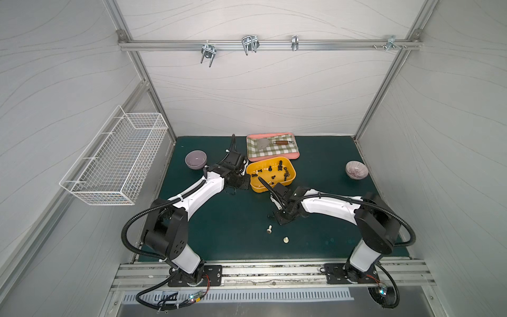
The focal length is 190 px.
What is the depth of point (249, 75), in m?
0.950
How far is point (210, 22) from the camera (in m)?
0.784
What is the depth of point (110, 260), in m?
0.722
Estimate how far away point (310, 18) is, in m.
0.768
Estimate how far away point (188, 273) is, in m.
0.616
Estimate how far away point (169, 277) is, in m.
0.606
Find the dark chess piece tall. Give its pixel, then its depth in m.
(286, 173), 1.051 m
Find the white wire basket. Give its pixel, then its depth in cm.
(113, 167), 69.6 cm
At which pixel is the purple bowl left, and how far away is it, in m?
(196, 159), 1.078 m
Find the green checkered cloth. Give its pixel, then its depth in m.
(271, 149), 1.170 m
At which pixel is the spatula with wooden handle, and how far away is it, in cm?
(262, 143), 119.2 cm
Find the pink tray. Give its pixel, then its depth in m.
(259, 147), 1.176 m
